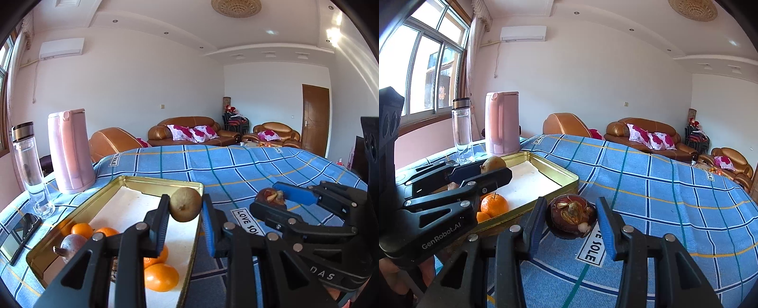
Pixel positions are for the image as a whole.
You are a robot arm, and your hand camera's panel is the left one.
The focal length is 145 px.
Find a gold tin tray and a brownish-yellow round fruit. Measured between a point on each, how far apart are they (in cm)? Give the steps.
Gold tin tray: pixel (154, 181), depth ~ 30.2 cm
Brownish-yellow round fruit: pixel (185, 204), depth ~ 10.3 cm
Difference across the image ~ 6.7 cm
Depth difference = 30.2 - 10.3 = 19.9 cm
Total distance = sqrt(difference across the image**2 + depth difference**2) = sqrt(6.7**2 + 19.9**2) = 21.0 cm
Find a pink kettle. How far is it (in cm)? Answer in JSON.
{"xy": [69, 149], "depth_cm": 24.7}
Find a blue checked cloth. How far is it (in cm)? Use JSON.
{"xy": [237, 166], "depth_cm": 44.8}
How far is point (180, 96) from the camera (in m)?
3.12
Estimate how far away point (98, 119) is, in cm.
202.4
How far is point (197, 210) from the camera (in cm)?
10.4
